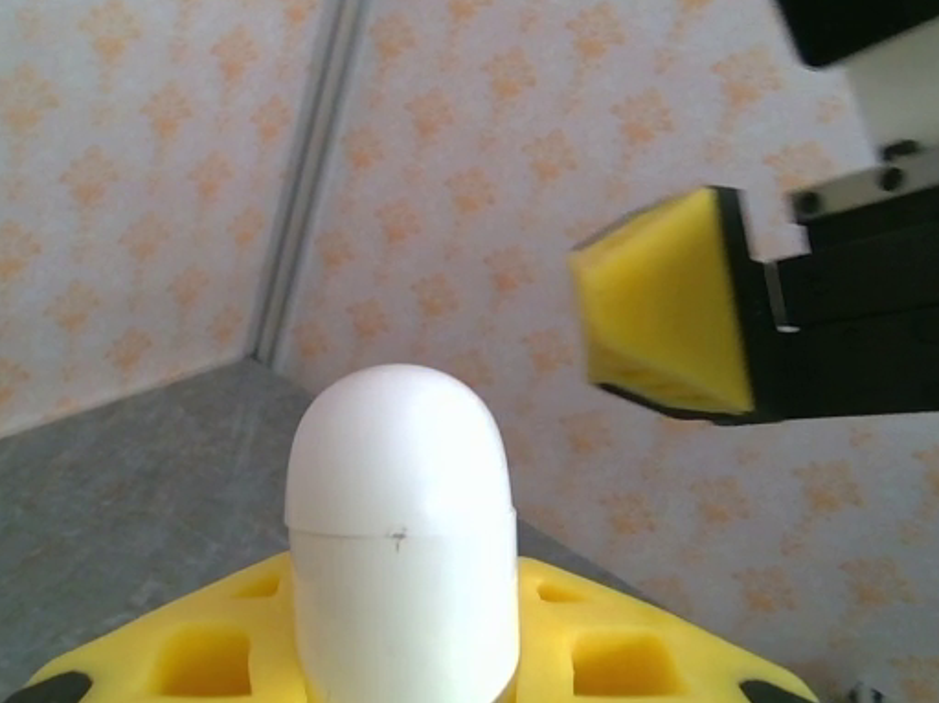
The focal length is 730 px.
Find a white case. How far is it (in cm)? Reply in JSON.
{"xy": [399, 568], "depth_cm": 5.9}
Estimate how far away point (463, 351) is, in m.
0.80
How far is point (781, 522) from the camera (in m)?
0.67
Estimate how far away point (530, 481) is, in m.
0.79
